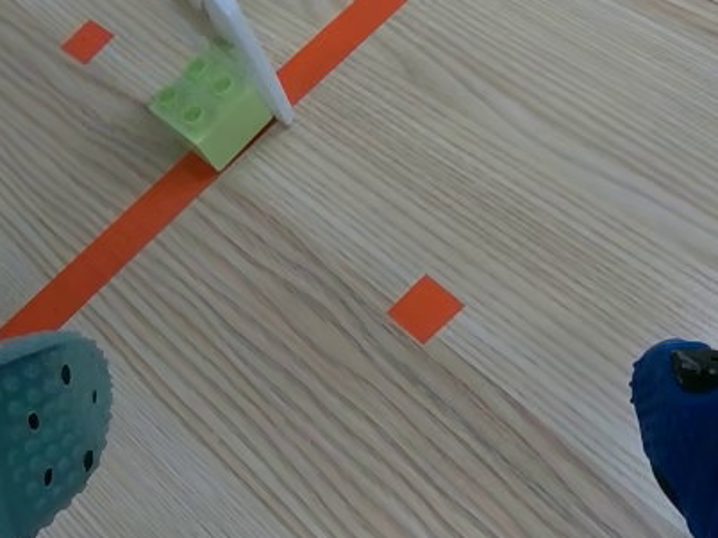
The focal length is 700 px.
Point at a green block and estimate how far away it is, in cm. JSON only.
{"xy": [213, 104], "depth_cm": 26.5}
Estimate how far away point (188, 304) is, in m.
0.261
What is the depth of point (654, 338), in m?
0.229
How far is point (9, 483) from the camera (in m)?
0.092
